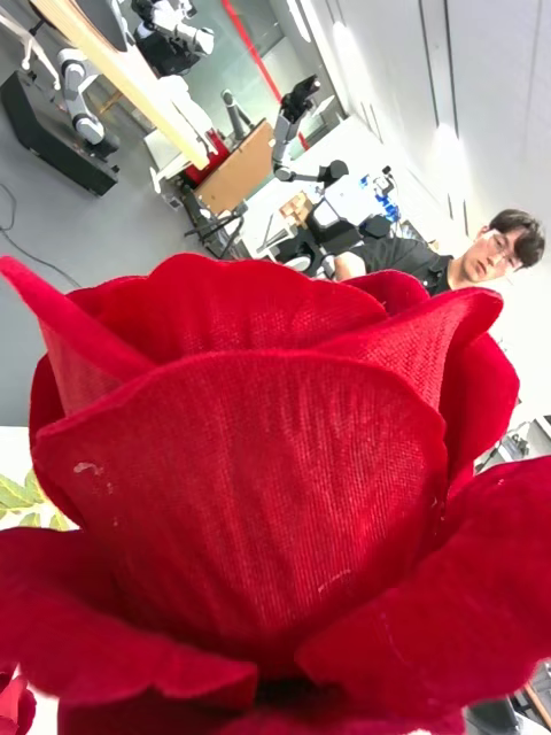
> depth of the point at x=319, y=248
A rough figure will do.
Somewhere near 221 centimeters.
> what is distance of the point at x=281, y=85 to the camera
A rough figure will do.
About 580 centimeters.
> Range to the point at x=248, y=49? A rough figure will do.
Depth: 562 centimeters.
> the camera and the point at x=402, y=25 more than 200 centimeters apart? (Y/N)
Y
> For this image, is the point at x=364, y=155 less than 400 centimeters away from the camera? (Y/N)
N
